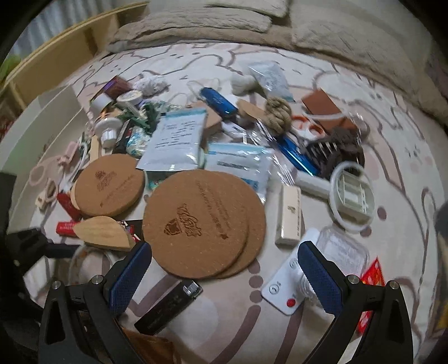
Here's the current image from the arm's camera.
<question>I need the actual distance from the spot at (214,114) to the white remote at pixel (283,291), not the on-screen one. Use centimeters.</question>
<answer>Roughly 21.9 cm in a straight line.</answer>
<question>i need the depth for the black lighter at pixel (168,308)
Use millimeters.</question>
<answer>That's 122 mm.</answer>
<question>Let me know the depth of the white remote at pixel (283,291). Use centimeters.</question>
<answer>The depth is 12.8 cm.</answer>
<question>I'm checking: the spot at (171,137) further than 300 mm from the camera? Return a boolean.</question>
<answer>False</answer>
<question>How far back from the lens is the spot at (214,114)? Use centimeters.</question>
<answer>Around 21.2 cm.</answer>
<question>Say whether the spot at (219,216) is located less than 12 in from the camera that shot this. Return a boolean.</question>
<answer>True</answer>
